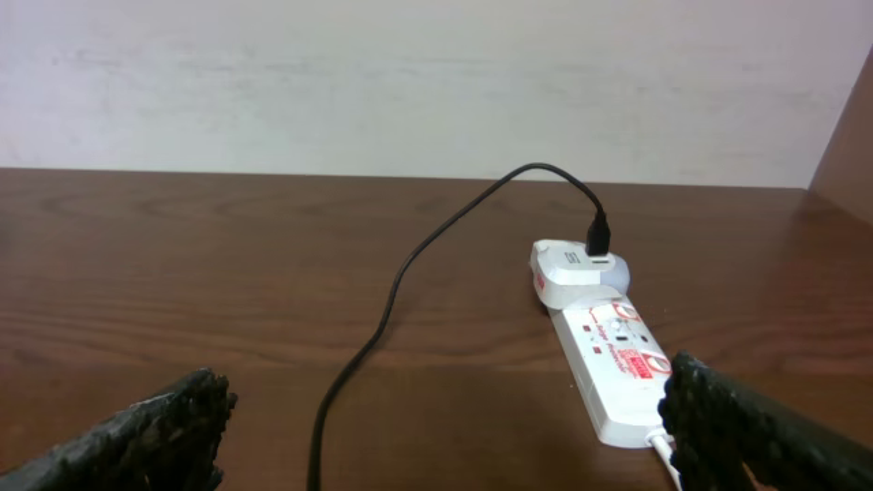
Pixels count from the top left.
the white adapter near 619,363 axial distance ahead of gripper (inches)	6.6
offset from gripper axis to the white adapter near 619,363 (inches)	right: 5.0; down: 5.0
